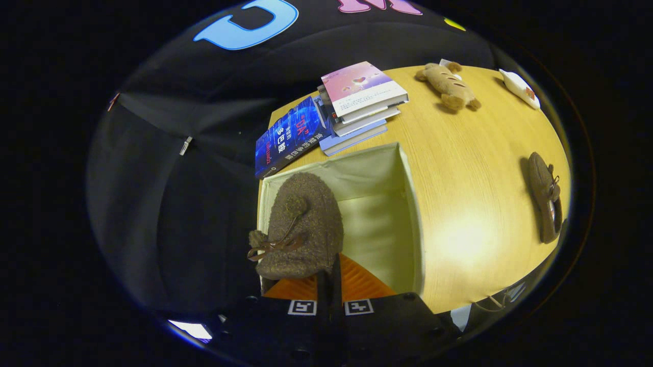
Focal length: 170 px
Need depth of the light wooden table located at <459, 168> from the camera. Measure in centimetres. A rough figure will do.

About 26 centimetres from the camera.

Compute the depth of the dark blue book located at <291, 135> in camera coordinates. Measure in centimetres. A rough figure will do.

About 42 centimetres from the camera.

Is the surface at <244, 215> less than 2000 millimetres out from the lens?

Yes

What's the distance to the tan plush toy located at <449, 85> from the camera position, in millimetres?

About 245 millimetres from the camera.

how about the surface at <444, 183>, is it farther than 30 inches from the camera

No

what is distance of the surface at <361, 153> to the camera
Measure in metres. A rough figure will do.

Somewhere near 0.19 metres.

